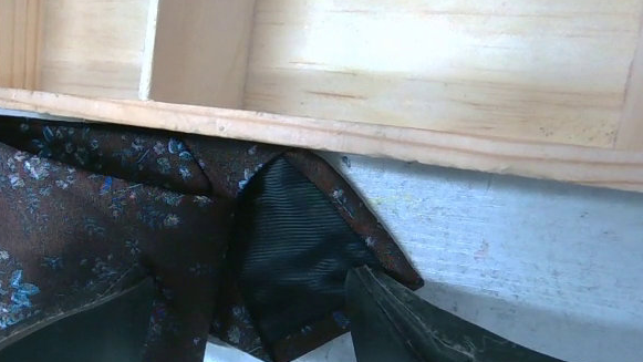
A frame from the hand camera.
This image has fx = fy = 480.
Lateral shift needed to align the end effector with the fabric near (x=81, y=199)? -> Left by 49 mm
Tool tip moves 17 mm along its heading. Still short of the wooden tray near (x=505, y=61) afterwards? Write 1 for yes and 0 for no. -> 1
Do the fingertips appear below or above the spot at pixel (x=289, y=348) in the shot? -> Above
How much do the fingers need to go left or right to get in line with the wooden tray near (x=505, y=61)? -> Right by 68 mm
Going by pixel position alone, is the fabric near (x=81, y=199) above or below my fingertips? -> Above
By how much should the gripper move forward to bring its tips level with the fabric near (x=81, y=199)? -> Around 12 mm
